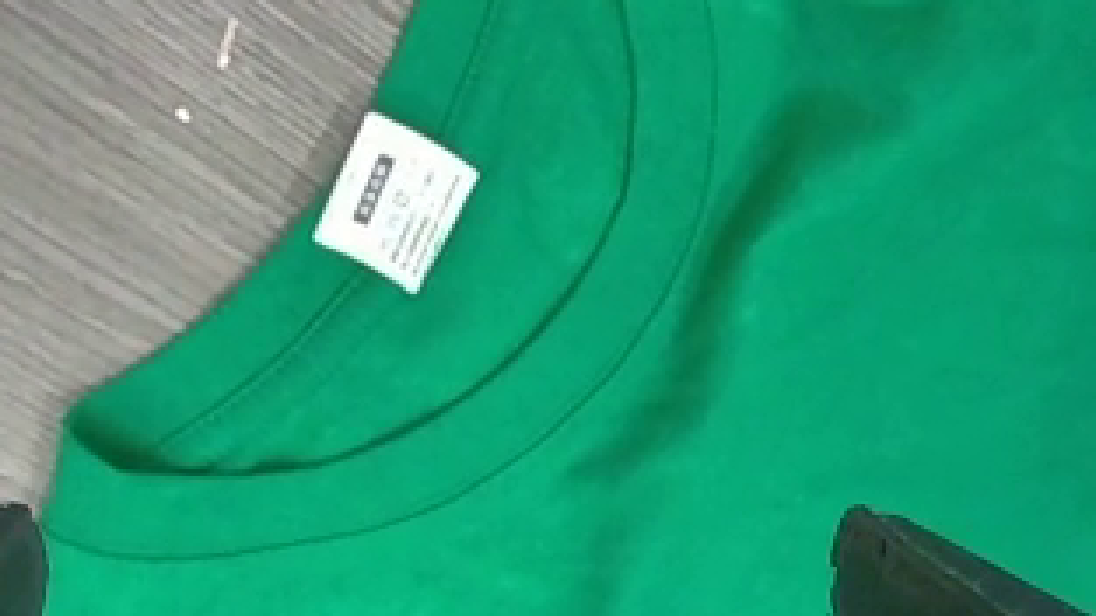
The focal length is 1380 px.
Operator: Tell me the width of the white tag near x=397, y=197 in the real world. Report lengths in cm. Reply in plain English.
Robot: Width-wise, the white tag near x=397, y=197 comes in at 2.6 centimetres.
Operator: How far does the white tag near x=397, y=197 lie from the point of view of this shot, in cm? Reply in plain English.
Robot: The white tag near x=397, y=197 appears at a camera distance of 29.3 centimetres.
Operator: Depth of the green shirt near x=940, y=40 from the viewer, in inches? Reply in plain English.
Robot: The camera sees the green shirt near x=940, y=40 at a depth of 12.3 inches.
